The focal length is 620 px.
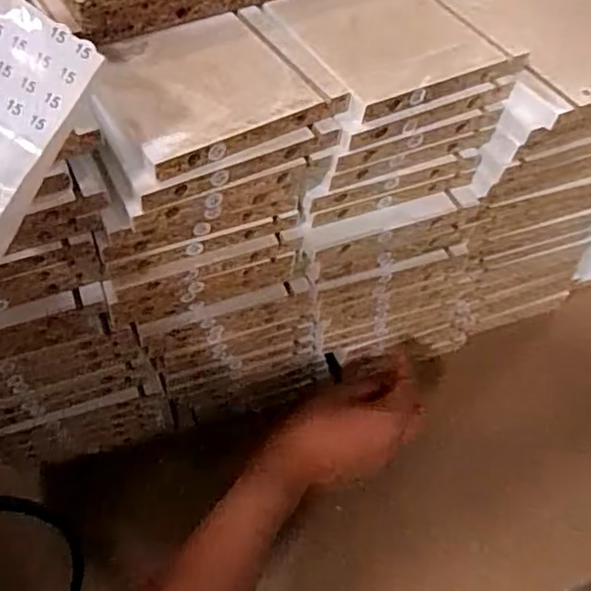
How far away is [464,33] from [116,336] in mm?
283

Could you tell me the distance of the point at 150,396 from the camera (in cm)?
43.0

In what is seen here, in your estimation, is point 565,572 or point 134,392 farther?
point 565,572

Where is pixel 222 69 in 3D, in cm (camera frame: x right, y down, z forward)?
(-4.2, -12.7, 33.8)

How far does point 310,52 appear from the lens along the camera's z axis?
0.35 metres

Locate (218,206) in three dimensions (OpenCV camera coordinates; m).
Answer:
(-0.043, -0.049, 0.330)

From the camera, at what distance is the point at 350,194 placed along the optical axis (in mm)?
369

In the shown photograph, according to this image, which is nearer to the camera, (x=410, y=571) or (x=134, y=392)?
(x=134, y=392)

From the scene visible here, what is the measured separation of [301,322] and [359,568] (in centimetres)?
19.2

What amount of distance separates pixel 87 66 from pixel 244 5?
6.29 inches

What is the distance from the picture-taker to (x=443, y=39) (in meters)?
0.38

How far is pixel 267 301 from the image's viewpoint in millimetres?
409

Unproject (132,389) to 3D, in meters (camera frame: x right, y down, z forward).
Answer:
(-0.116, 0.065, 0.422)

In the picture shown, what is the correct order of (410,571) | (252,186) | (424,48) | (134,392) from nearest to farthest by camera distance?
(252,186)
(424,48)
(134,392)
(410,571)

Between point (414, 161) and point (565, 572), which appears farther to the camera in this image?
point (565, 572)

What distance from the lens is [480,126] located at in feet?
1.27

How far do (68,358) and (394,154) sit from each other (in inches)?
9.27

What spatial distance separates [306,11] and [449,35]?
0.288 feet

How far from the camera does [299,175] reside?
0.34 m

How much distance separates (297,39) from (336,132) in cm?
6.9

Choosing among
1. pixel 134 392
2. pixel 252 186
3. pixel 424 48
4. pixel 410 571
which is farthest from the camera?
pixel 410 571

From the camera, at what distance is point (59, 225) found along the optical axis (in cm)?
31.0

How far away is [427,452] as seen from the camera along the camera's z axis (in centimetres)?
54.7
